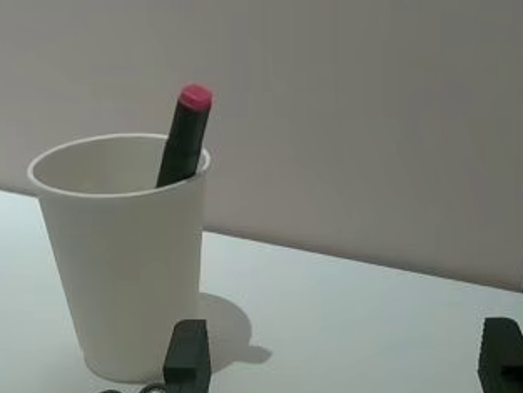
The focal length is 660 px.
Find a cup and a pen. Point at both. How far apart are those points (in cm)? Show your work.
Cup: at (124, 233), depth ≈ 29.3 cm
Pen: at (179, 161), depth ≈ 29.9 cm
Difference in the image plane ≈ 4.0 cm
Depth difference = 29.9 − 29.3 = 0.6 cm
Total distance = √(difference in the image plane² + depth difference²) = √(4.0² + 0.6²) = 4.0 cm
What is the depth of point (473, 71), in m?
0.394
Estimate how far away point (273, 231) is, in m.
0.493
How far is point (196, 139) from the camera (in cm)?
29.5
